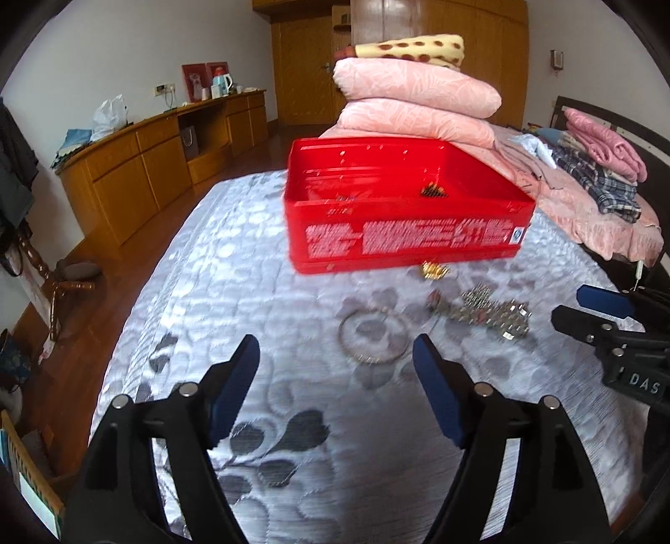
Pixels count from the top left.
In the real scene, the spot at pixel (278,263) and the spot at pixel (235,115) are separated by 232.3 cm, point to point.
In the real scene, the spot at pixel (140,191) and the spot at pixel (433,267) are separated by 159.9 cm, point to point.
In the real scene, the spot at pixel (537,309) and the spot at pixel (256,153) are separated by 254.6 cm, point to point.
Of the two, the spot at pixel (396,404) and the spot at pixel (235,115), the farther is the spot at pixel (235,115).
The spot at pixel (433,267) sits 21.8 cm from the camera.
